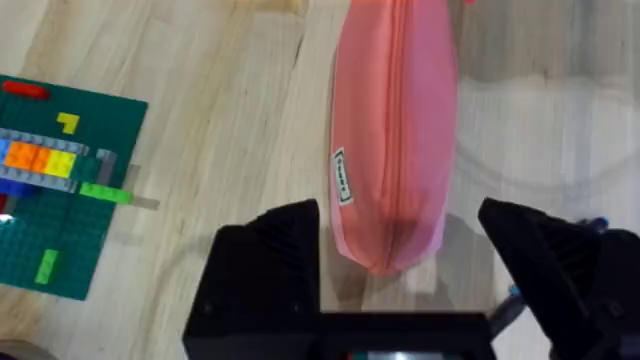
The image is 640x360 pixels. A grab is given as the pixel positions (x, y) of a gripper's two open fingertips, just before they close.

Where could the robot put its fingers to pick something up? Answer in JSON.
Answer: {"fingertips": [[35, 262], [73, 272]]}

